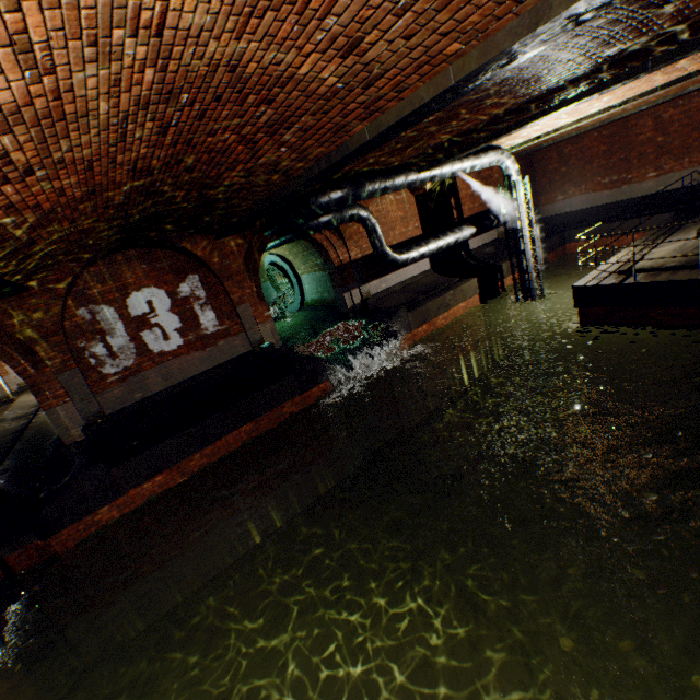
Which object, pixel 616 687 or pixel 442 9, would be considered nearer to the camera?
pixel 442 9

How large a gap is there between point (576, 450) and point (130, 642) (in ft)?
44.1

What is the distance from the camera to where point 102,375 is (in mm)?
9812

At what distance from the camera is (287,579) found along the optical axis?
977 cm

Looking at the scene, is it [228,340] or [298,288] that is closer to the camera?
[228,340]

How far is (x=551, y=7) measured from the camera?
2.44 meters

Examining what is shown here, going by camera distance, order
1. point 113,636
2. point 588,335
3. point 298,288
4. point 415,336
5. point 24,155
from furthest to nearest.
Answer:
point 298,288 > point 415,336 > point 588,335 > point 113,636 > point 24,155

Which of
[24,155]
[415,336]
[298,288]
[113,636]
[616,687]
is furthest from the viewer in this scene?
[298,288]

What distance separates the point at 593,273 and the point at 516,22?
33.6ft

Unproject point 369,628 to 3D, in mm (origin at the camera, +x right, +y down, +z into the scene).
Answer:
(458, 6661, 8375)

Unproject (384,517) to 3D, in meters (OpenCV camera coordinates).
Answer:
(1.08, 5.25, 10.94)

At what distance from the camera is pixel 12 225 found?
13.6ft

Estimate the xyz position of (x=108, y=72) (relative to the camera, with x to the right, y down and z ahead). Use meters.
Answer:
(-1.58, -1.82, 2.29)

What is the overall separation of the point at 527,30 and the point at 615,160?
20939 mm

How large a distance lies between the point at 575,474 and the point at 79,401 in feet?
46.5

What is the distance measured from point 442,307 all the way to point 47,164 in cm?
1267

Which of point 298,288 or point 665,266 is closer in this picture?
point 665,266

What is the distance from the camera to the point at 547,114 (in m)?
6.89

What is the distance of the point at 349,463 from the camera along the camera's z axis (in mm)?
12188

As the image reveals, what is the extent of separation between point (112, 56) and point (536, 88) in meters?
6.63

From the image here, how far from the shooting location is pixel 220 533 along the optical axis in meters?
9.83

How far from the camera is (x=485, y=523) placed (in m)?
10.1

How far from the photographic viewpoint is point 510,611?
769 centimetres
